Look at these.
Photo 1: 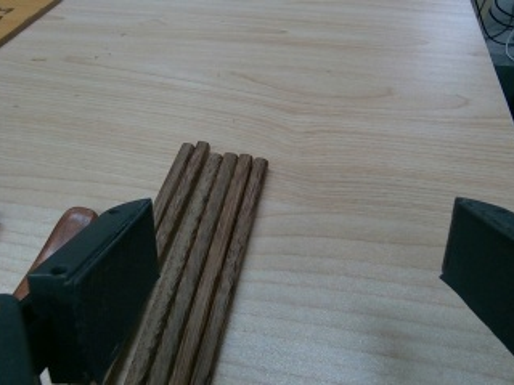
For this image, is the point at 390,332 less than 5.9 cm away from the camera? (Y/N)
N.

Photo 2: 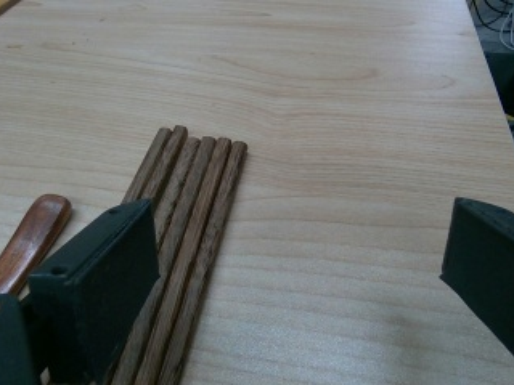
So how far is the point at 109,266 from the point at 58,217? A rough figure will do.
9 cm.

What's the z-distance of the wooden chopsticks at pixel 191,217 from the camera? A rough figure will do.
14 cm.

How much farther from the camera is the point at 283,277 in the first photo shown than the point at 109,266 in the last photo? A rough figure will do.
6 cm.

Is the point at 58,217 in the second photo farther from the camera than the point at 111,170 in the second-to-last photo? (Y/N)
N.

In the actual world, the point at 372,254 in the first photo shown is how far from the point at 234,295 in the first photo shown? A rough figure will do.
6 cm.

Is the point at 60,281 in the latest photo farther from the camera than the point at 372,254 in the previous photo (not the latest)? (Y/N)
N.

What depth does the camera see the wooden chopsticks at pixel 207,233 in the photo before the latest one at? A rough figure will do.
14 cm.

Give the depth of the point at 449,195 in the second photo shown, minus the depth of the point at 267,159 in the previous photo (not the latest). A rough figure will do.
-3 cm.

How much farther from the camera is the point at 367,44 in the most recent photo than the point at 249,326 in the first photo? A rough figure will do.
9 cm.

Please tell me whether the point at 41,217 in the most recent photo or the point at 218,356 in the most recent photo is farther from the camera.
The point at 41,217 in the most recent photo.

